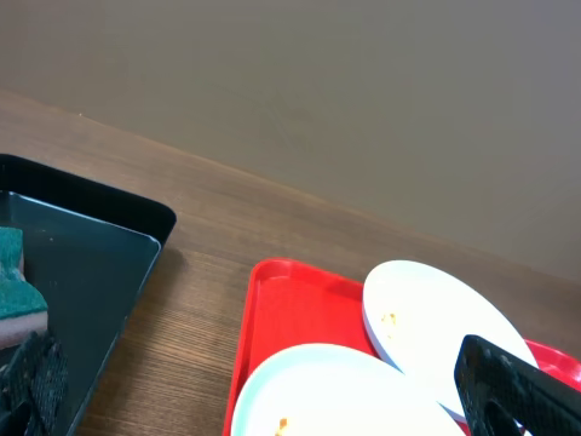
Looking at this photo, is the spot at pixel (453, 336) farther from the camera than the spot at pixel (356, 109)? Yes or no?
No.
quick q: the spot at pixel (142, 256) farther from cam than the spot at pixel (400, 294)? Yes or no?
No.
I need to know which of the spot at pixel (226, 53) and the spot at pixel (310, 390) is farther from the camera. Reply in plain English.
The spot at pixel (226, 53).
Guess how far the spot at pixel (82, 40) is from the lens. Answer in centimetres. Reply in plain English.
It's 51.3 cm away.
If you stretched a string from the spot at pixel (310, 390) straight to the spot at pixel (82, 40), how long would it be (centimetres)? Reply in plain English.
About 52.3 cm apart.
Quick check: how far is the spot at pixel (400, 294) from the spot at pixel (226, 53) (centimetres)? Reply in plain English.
Around 37.8 cm.
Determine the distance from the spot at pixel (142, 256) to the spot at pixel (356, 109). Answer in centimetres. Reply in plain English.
Straight line: 36.5 cm.
